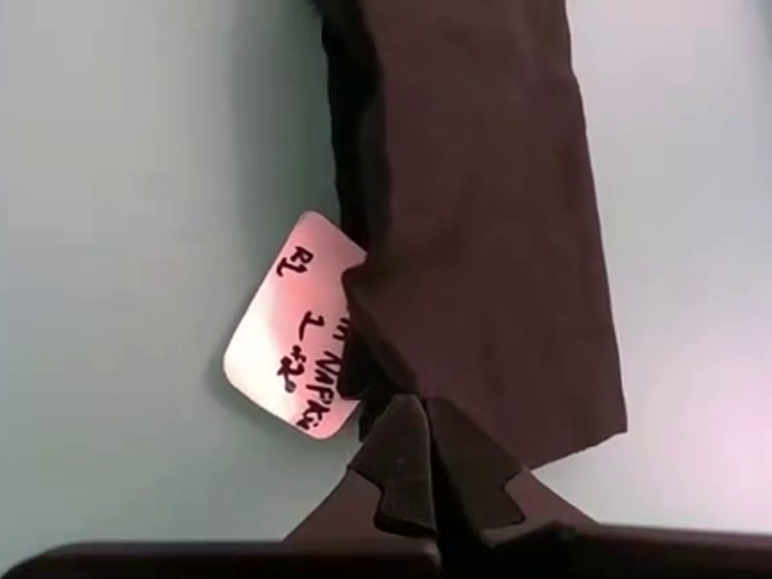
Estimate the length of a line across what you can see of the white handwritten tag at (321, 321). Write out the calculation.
True size ≈ 5.0 cm
Endpoints: (270, 412), (362, 250)
Size in pixels = √((362 − 270)² + (412 − 250)²) = 186 px
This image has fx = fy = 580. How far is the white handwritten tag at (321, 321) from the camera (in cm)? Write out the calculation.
Depth = focal length × true size / size in pixels = 580 × 5.0 / 186 = 15.6 cm
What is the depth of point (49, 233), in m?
0.120
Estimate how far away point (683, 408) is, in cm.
25.5
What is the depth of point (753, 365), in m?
0.295
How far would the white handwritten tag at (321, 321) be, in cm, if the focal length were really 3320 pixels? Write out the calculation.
Depth = focal length × true size / size in pixels = 3320 × 5.0 / 186 = 89.2 cm
